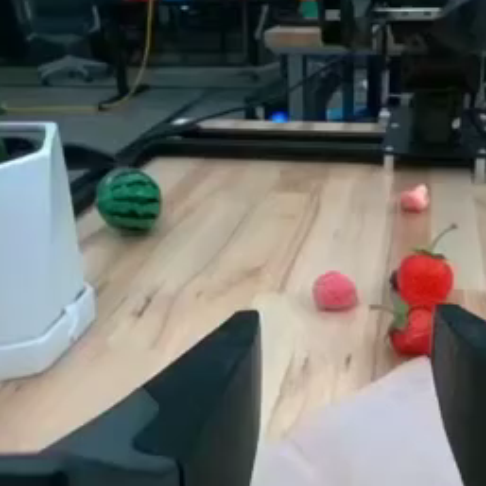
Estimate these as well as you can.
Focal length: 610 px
Prompt: If this image were split down the middle into two tiles, which tile would hold the green ball, right or left?
Options: right | left
Response: left

Prompt: Suppose the image were accidentally flipped top-to-bottom. On which side of centre would the green ball then be, left or right?
Options: left | right
Response: left

